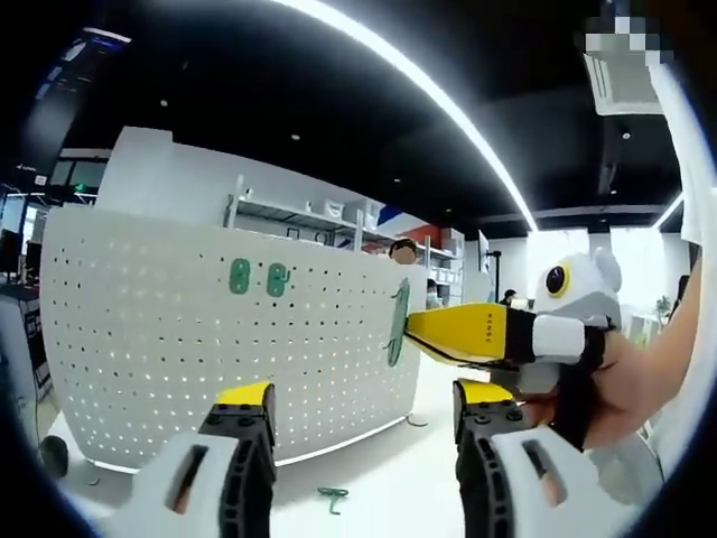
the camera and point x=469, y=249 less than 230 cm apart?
No.
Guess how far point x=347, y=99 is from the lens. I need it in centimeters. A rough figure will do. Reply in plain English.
From where the picture was taken, point x=347, y=99 is about 183 cm away.
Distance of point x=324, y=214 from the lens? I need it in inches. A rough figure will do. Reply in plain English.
From the lens, point x=324, y=214 is about 109 in away.
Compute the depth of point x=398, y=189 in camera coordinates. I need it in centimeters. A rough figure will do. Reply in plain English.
The camera is separated from point x=398, y=189 by 359 cm.
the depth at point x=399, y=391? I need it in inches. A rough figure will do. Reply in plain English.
The z-distance from the camera to point x=399, y=391 is 19 in.
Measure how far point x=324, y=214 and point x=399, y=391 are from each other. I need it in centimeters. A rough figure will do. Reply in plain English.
Taking depth into account, point x=324, y=214 and point x=399, y=391 are 253 cm apart.
